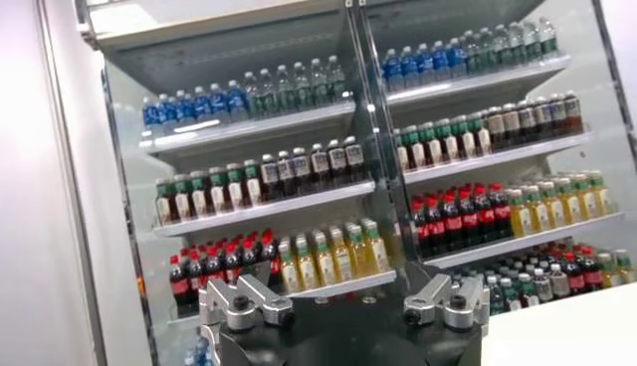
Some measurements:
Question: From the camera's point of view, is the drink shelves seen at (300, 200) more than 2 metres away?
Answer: No.

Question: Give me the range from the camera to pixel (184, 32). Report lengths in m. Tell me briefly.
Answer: 1.23 metres, roughly.

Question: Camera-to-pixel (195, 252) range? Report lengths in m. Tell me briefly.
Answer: Around 1.32 metres.

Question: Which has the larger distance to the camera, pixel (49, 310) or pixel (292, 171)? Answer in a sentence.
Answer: Pixel (49, 310) is further away.

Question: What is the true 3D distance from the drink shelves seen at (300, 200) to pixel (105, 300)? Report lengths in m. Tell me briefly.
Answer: approx 1.38 metres

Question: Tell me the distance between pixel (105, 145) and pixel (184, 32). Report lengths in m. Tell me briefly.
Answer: About 1.03 metres apart.

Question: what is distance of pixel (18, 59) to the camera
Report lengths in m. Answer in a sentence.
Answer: I'd estimate 1.88 metres.

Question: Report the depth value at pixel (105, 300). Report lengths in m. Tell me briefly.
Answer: 1.82 metres from the camera.

